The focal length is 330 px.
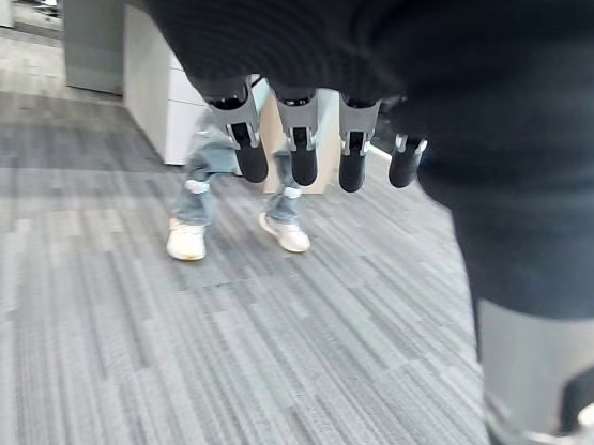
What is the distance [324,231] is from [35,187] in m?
1.096

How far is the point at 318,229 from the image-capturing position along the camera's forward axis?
1.424 meters

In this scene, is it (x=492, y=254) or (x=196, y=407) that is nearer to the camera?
(x=492, y=254)

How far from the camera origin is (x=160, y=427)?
0.635 meters

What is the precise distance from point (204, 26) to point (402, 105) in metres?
0.044

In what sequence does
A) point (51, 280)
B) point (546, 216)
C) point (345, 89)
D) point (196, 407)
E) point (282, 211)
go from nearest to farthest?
point (546, 216) → point (345, 89) → point (196, 407) → point (51, 280) → point (282, 211)

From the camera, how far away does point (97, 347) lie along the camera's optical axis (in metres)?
0.766

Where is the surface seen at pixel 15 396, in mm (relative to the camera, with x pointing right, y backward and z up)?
(-540, -638, -335)

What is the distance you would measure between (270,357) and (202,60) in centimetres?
83.9

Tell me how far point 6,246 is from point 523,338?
1279 millimetres

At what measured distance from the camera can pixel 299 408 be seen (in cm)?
72.3

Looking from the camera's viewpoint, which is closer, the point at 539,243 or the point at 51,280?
the point at 539,243

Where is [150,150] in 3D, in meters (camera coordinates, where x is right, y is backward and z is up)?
(-0.749, -1.806, 0.364)

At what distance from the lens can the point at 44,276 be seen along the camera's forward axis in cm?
92.4

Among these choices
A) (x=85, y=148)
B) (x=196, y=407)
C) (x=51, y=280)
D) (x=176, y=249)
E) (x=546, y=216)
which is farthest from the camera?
(x=85, y=148)

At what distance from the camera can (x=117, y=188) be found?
141.8 centimetres

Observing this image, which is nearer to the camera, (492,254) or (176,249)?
(492,254)

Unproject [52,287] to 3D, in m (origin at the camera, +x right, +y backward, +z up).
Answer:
(-0.638, -0.899, -0.172)

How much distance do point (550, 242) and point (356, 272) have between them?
1181 millimetres

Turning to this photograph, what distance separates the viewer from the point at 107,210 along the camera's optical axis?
4.161ft

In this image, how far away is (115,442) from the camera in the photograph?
1.964 feet

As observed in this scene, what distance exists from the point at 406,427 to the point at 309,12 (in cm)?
88.1

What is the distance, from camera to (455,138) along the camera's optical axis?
6.4 centimetres
